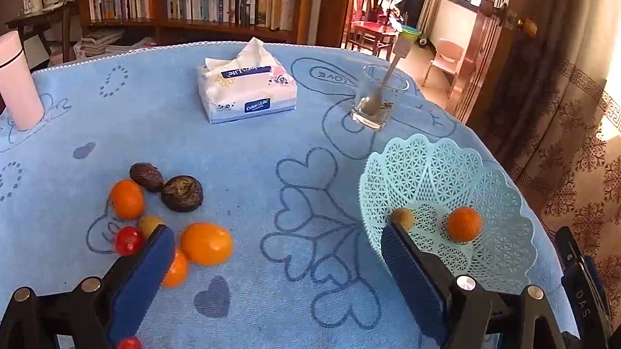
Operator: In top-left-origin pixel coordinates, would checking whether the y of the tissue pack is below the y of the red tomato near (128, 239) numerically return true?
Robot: Yes
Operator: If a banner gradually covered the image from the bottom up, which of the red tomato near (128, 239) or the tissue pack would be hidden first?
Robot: The red tomato
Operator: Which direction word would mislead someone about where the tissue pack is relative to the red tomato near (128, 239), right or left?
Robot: Left
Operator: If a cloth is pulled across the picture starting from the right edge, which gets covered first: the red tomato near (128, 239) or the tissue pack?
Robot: The tissue pack
